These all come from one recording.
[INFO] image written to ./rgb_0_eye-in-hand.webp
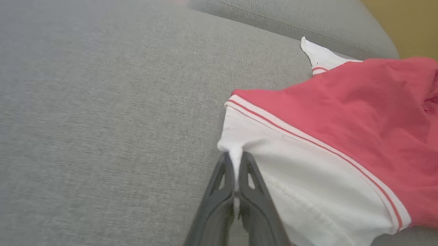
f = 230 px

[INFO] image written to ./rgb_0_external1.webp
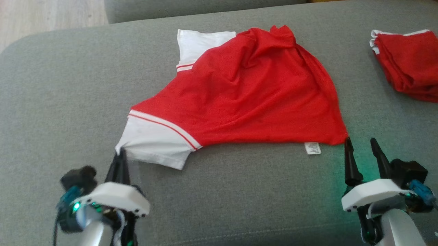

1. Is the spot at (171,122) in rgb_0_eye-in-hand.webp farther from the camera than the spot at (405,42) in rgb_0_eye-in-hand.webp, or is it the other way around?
spot at (405,42) in rgb_0_eye-in-hand.webp
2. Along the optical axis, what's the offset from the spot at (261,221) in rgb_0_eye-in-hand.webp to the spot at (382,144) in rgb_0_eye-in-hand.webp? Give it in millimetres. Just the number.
136
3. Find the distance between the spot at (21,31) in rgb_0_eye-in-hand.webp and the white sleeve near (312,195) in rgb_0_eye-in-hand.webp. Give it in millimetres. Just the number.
292
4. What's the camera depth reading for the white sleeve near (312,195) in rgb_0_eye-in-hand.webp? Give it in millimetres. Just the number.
129
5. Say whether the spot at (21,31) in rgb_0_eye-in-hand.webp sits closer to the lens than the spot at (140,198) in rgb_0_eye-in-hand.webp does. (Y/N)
N
